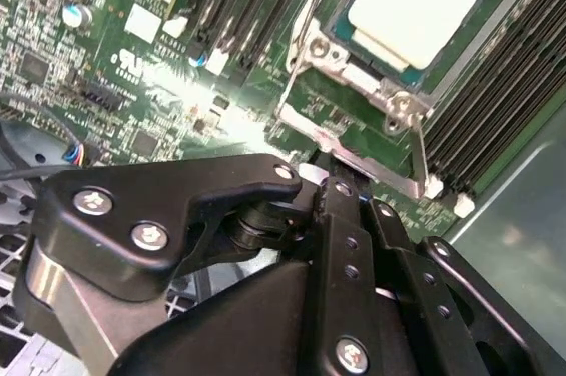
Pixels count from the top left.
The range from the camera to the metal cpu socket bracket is 18.9 centimetres.
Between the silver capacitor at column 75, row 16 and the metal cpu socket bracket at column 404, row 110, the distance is 15.1 centimetres.
